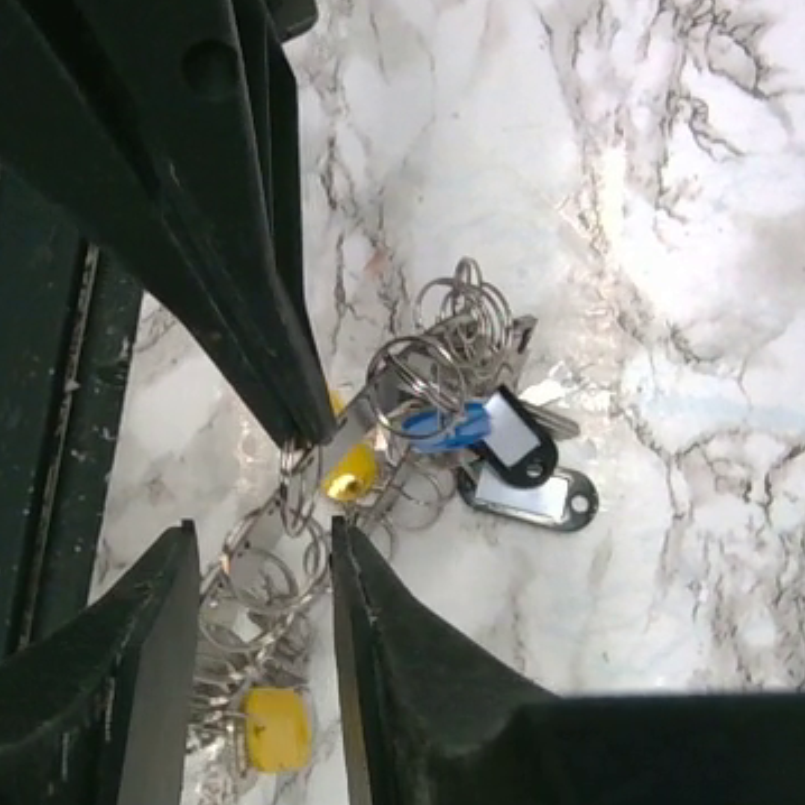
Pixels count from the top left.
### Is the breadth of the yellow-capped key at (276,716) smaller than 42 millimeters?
Yep

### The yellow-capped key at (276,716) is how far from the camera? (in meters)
About 0.305 meters

